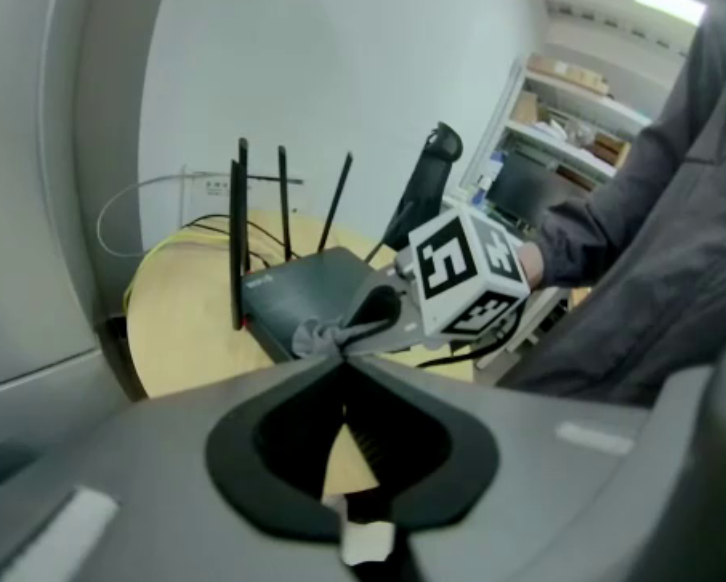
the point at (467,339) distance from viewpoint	20.3 cm
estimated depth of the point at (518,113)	139.1 cm
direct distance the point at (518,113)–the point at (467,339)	213.1 cm
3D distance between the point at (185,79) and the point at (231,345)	47.0 cm
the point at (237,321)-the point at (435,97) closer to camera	The point at (237,321)
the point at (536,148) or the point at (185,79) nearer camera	The point at (185,79)
